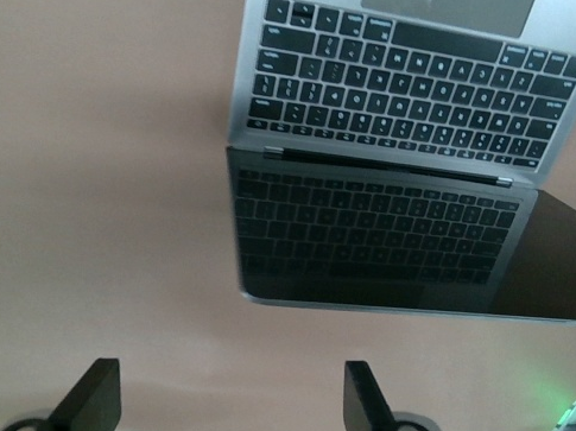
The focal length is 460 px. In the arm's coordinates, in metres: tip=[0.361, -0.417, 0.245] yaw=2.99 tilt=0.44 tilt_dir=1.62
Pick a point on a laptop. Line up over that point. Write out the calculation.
Laptop: pixel (411, 90)
Going straight down, the gripper lands at: (217, 130)
Gap right in the image ≈ 0.160 m
Gap up in the image ≈ 0.025 m
Image right, in the arm's axes = (cos(yaw), sin(yaw)) = (cos(2.99), sin(2.99)) = (-0.989, 0.151)
Image up, in the arm's axes = (-sin(yaw), cos(yaw)) = (-0.151, -0.989)
Move = gap right · image right + gap up · image up = 0.160 · (-0.989, 0.151) + 0.025 · (-0.151, -0.989) = (-0.162, -0.001) m
New position = tip + move = (0.361, -0.417) + (-0.162, -0.001) = (0.199, -0.418) m
Length of the move = √((-0.162)² + (-0.001)²) = 0.162 m
Lined up to begin with (within 0.02 m)? 0.162 ≥ 0.02, so no
